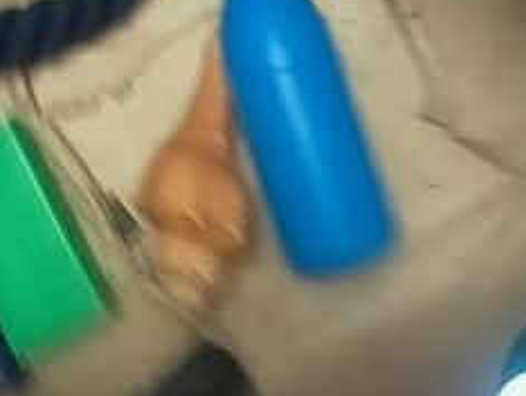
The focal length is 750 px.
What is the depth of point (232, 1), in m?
0.206
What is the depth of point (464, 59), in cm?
22.3
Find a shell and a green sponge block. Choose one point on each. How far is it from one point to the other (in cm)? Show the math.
Shell: at (201, 185), depth ≈ 20.1 cm
Green sponge block: at (21, 241), depth ≈ 20.4 cm
Difference across the image ≈ 5.2 cm
Depth difference = 20.4 − 20.1 = 0.3 cm
Straight-line distance = √(difference across the image² + depth difference²) = √(5.2² + 0.3²) = 5.2 cm
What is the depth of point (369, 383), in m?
0.216
